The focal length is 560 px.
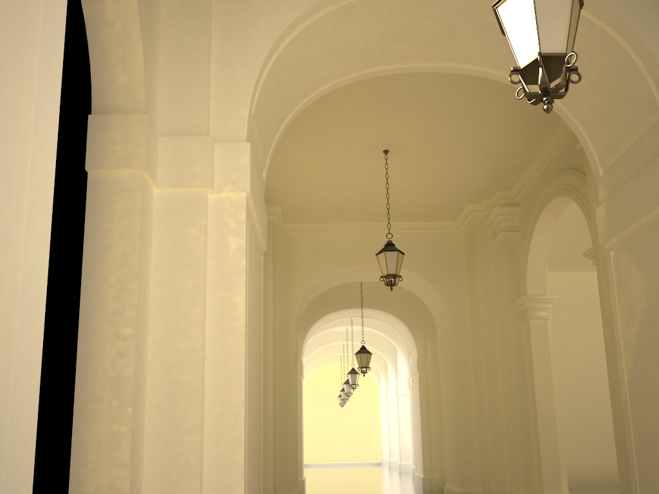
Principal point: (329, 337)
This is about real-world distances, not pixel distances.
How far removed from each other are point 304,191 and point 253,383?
296 inches

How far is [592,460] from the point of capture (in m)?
17.0

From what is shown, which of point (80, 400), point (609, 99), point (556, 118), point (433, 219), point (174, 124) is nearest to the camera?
point (80, 400)

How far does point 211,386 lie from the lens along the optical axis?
4.24 m

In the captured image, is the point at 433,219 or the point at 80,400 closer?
the point at 80,400

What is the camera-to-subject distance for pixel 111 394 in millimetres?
3818

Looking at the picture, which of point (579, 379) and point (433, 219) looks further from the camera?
point (579, 379)

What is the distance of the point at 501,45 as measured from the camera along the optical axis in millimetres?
5772

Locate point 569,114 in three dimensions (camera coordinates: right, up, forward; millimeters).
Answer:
(2603, 2406, 6104)

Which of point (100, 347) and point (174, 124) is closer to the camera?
point (100, 347)

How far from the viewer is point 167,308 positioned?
4.24 m

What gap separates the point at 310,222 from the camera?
13.1m

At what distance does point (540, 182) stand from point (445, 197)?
212cm

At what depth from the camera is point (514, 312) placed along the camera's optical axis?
11.3 meters

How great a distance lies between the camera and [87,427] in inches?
149

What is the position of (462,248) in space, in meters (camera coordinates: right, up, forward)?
(3.16, 2.10, 13.38)

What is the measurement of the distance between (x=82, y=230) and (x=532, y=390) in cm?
903

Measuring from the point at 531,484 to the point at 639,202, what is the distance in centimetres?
688

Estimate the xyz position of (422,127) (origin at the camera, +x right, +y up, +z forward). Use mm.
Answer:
(1520, 3422, 9213)

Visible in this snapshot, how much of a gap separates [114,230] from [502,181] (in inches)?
357

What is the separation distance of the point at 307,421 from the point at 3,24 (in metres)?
38.5

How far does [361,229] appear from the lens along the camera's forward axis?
13.3 meters

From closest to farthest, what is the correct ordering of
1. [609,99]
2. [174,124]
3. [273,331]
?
[174,124] < [609,99] < [273,331]
